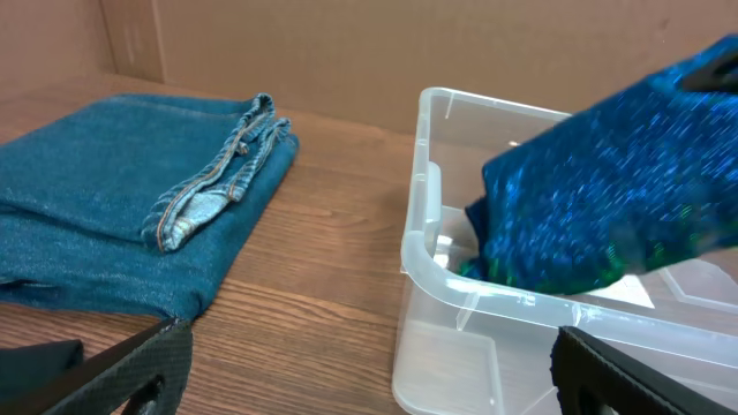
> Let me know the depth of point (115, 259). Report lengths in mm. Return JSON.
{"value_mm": 251}
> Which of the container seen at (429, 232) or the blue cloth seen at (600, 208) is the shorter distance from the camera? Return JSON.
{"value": "container"}
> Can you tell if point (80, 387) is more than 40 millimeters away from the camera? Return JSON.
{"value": true}
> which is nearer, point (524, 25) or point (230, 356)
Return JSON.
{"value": "point (230, 356)"}
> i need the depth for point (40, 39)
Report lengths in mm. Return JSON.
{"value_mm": 534}
